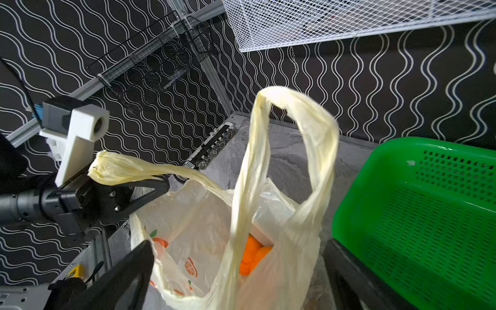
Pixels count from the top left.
gap fingertips the green basket at pixel (414,221) (cm) = 40.5
